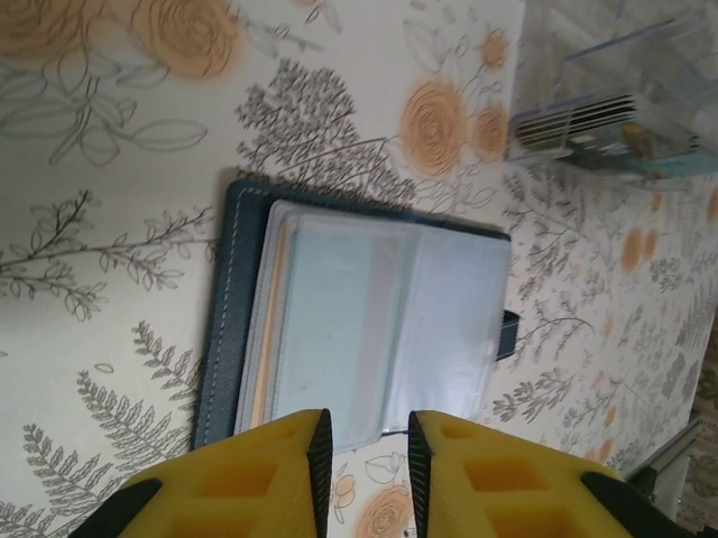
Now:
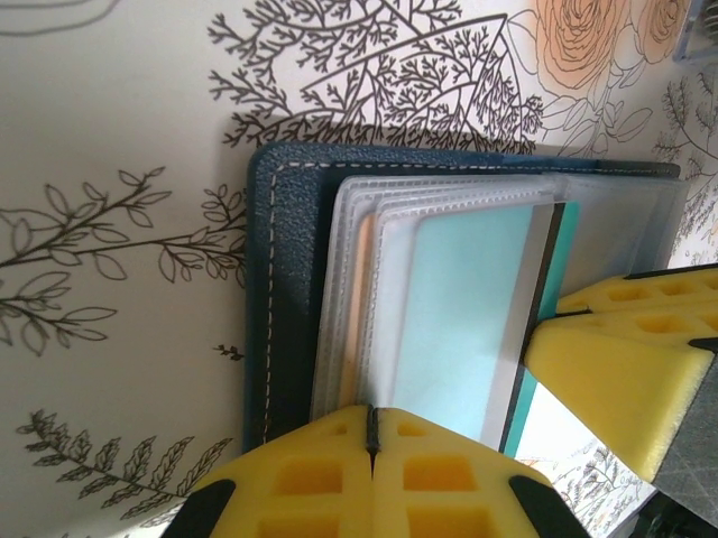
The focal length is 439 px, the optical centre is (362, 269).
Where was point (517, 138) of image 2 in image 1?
[399, 202]
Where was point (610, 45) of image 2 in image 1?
[455, 152]
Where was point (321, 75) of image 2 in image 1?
[286, 167]
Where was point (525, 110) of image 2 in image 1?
[403, 186]
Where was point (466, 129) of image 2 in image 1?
[366, 196]
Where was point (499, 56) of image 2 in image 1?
[383, 158]
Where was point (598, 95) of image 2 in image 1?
[452, 179]
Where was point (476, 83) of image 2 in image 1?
[370, 172]
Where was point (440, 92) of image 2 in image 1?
[349, 176]
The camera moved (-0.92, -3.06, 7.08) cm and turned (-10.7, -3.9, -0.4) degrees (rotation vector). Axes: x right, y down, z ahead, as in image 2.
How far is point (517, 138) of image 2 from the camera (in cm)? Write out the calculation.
In image 1: (399, 202)
Lens distortion: small
Without the rotation = (399, 202) rotated by (10.7, 3.9, 0.4) degrees = (433, 114)
Shift in x = 433 - 517 = -84 px
Pixels from centre = 433 - 362 = 71 px
Depth = (focal length * move right - pixels from centre * move ahead) / shift = (439 * (-0.92) - 71 * 7.08) / (-84) = (-403.88 - 502.68) / (-84) = -906.56 / (-84) = 10.8 cm
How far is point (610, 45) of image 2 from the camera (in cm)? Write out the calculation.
In image 1: (455, 152)
Lens distortion: small
Without the rotation = (455, 152) rotated by (10.7, 3.9, 0.4) degrees = (496, 56)
Shift in x = 496 - 610 = -114 px
Pixels from centre = 496 - 362 = 134 px
Depth = (focal length * move right - pixels from centre * move ahead) / shift = (439 * (-0.92) - 134 * 7.08) / (-114) = (-403.88 - 948.72) / (-114) = -1352.6 / (-114) = 11.9 cm
